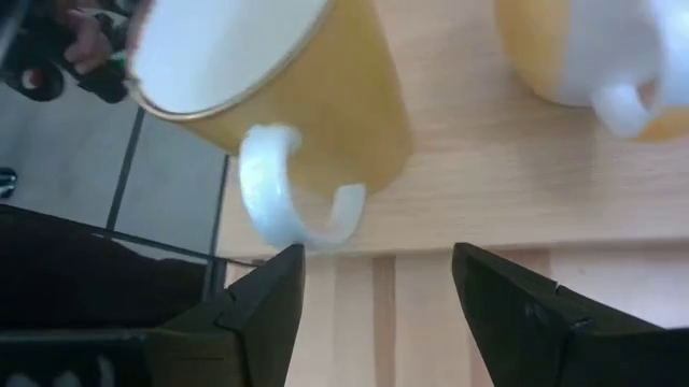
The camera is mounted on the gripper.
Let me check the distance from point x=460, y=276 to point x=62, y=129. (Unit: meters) 2.811
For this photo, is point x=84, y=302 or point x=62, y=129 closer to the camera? point x=84, y=302
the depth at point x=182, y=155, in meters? 1.659
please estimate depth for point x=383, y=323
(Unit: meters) 0.219
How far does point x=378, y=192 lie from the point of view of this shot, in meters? 0.197
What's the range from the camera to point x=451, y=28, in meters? 0.212
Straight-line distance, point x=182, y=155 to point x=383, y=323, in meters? 1.673
